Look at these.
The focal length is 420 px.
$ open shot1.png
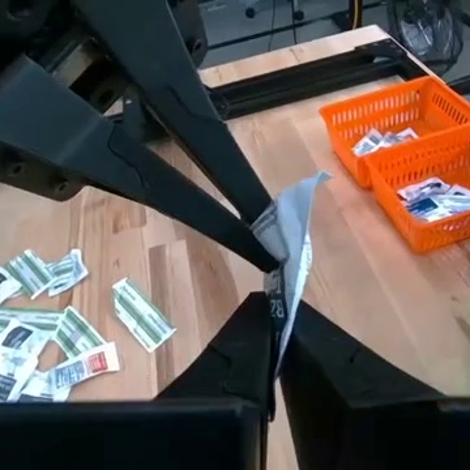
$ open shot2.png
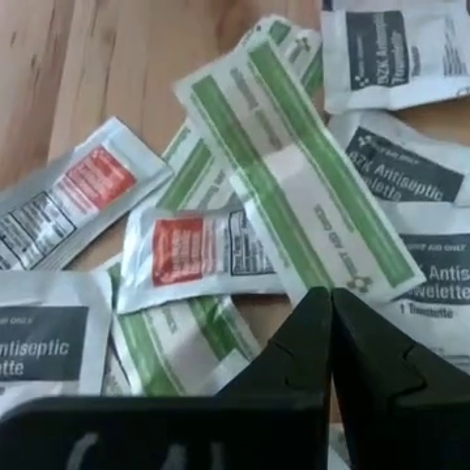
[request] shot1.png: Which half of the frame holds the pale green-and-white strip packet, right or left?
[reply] Left
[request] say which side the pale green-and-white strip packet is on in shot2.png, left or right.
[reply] Right
